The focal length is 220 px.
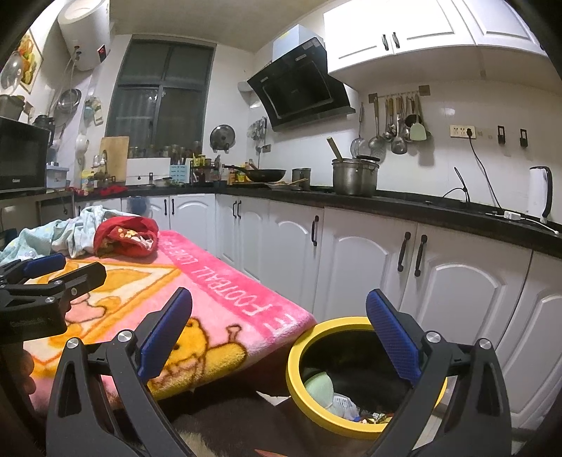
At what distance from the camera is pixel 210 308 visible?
1.114ft

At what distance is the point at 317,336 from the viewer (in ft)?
1.181

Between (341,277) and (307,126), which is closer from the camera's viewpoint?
(341,277)

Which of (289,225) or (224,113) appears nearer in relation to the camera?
(289,225)

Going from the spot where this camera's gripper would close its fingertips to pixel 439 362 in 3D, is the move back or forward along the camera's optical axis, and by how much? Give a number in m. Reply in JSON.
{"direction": "back", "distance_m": 0.080}

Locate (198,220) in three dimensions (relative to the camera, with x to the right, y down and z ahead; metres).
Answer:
(-0.688, -0.094, 1.749)

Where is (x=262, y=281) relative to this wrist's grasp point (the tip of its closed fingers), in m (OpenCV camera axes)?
(-0.101, 0.276, 1.180)

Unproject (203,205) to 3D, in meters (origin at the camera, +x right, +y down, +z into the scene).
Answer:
(-0.648, -0.217, 1.757)

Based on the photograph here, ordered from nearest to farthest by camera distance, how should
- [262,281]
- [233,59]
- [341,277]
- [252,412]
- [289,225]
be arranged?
[252,412] < [341,277] < [289,225] < [262,281] < [233,59]

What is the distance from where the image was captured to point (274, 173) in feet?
5.176

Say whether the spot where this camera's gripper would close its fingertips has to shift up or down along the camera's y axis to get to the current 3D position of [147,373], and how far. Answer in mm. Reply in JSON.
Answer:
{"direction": "down", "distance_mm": 19}

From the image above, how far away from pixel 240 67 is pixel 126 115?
153.7 cm

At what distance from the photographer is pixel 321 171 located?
1541 mm

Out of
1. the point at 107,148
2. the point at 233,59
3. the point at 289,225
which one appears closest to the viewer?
the point at 289,225

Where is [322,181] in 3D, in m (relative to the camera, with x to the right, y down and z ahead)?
(0.323, -0.367, 1.536)

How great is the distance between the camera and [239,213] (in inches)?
58.49

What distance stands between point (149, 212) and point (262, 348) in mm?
1599

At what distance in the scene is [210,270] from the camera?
1.650 ft

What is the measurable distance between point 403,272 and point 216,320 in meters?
0.567

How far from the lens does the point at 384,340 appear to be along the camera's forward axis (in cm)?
8.8

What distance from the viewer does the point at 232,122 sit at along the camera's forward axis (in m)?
2.288

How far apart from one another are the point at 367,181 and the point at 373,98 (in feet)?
2.272

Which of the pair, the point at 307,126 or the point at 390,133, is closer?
the point at 390,133

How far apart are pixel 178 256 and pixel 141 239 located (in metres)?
0.123

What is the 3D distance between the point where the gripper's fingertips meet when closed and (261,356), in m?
0.205

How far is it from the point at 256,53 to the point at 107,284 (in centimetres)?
311.3

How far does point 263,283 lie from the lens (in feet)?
4.300
